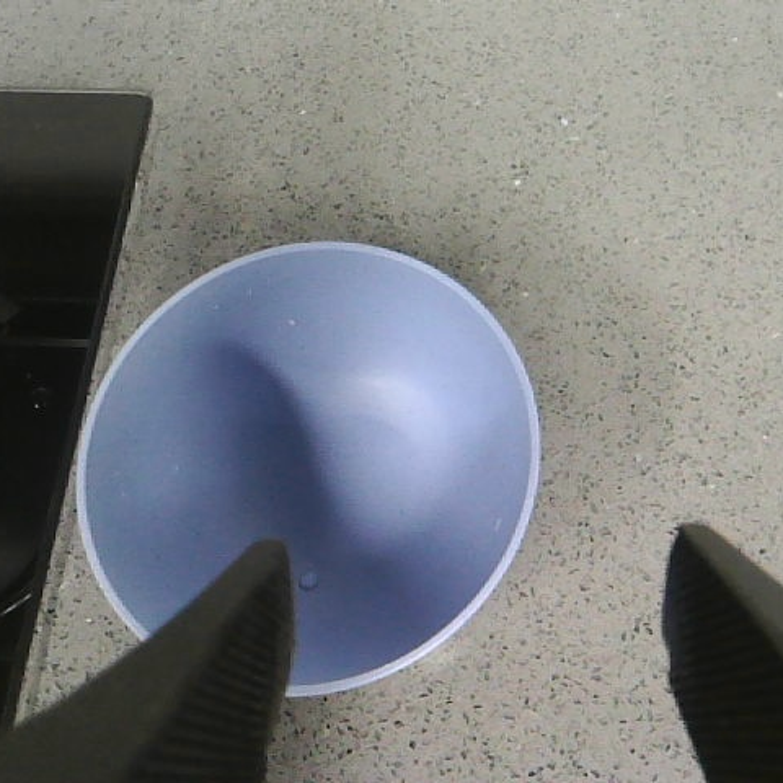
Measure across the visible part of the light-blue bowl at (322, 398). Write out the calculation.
Physical size ≈ 14.7 cm
Opposite edges: (103, 380), (520, 542)
Size in the image = √((520 − 103)² + (542 − 380)²) = 447 px
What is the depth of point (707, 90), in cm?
39.3
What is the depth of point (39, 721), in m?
0.071
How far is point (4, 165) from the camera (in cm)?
38.3
